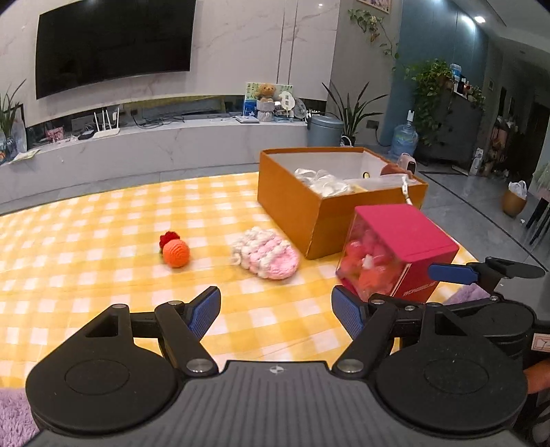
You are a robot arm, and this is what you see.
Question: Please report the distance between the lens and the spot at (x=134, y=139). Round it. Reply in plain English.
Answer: Along the camera's viewing axis, the spot at (x=134, y=139) is 1.4 meters out.

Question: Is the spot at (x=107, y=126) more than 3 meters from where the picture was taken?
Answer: No.

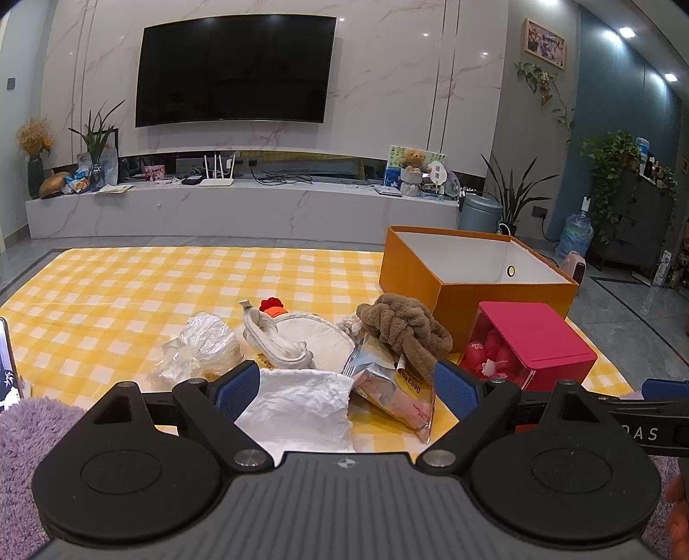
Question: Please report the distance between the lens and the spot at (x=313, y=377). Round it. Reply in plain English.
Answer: Along the camera's viewing axis, the spot at (x=313, y=377) is 0.3 meters out.

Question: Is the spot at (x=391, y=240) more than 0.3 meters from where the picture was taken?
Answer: Yes.

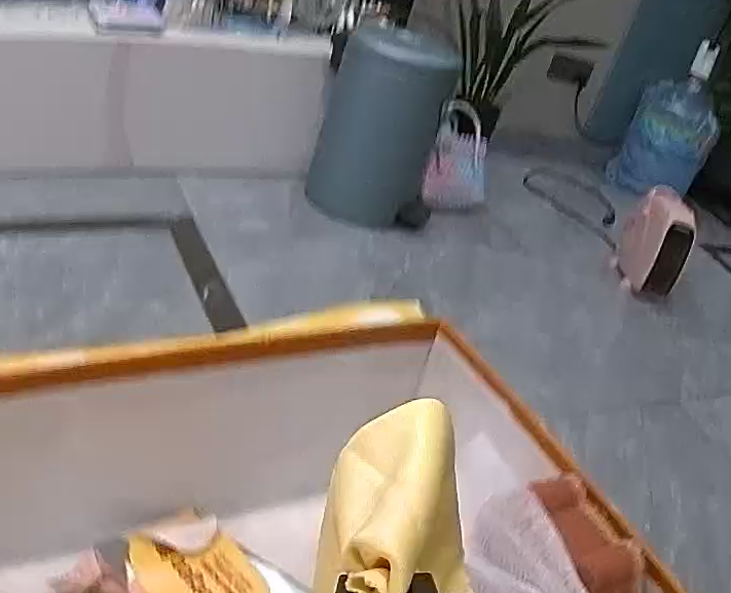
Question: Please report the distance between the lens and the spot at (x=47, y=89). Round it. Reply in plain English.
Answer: Along the camera's viewing axis, the spot at (x=47, y=89) is 1.4 meters out.

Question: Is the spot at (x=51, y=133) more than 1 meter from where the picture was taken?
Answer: Yes.

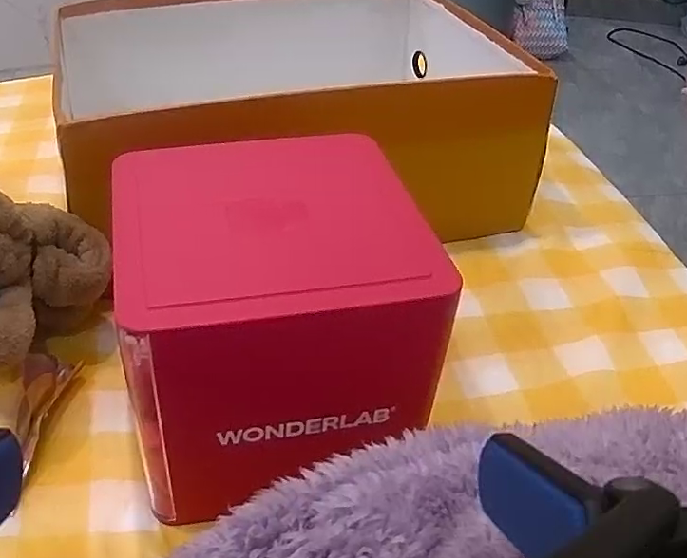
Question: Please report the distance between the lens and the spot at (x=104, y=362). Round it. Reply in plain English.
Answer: Along the camera's viewing axis, the spot at (x=104, y=362) is 0.3 meters out.

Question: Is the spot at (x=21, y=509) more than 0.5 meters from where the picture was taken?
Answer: No.

